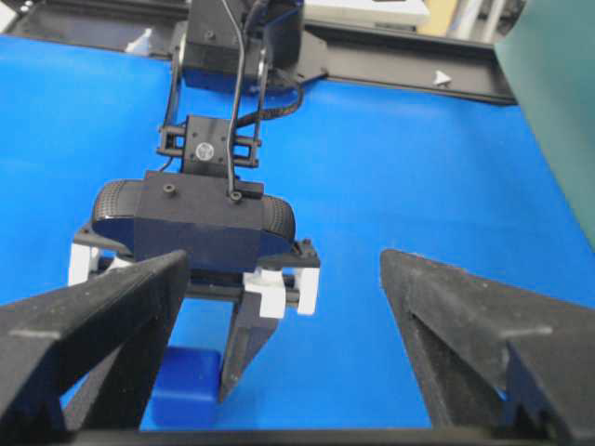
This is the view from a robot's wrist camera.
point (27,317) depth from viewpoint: 10 centimetres.
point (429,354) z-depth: 13 centimetres.
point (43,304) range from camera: 10 centimetres.
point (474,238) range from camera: 59 centimetres.
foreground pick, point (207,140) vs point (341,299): Point (207,140).
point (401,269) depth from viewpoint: 14 centimetres.
